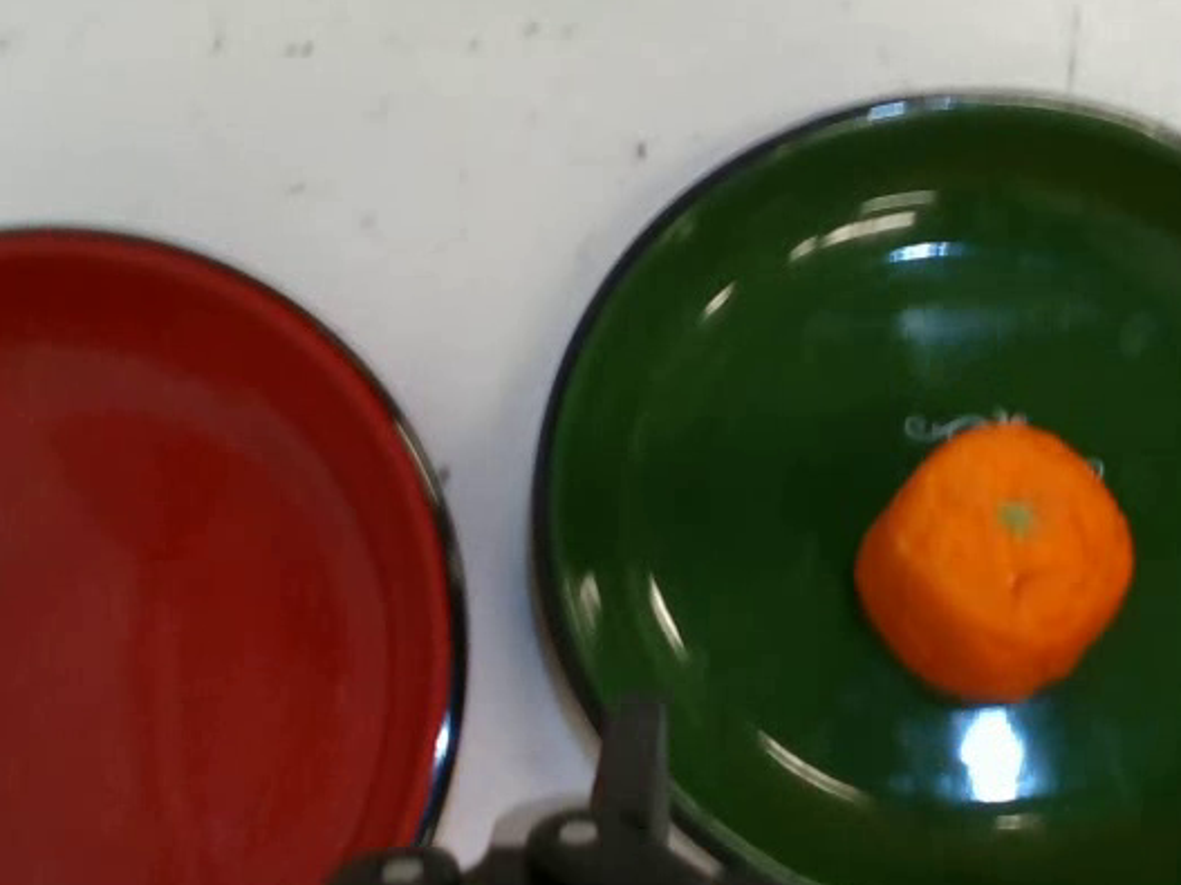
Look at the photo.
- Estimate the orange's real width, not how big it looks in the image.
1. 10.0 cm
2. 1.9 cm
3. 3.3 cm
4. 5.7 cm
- 4
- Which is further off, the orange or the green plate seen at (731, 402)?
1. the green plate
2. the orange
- 1
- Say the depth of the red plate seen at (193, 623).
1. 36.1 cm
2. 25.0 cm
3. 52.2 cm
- 1
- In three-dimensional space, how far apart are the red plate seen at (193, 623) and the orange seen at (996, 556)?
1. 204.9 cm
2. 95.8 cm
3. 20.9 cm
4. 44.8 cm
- 3
